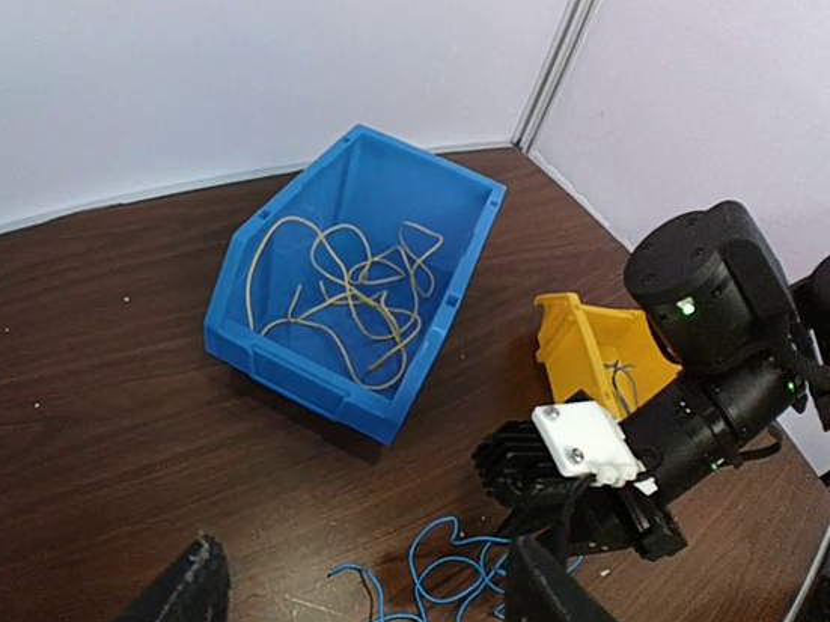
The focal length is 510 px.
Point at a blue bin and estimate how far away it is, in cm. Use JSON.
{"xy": [372, 182], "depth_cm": 48.0}
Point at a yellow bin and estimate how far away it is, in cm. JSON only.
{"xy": [583, 339], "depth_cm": 37.9}
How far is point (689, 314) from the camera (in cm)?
18.9
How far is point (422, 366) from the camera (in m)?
0.31
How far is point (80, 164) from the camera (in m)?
0.46
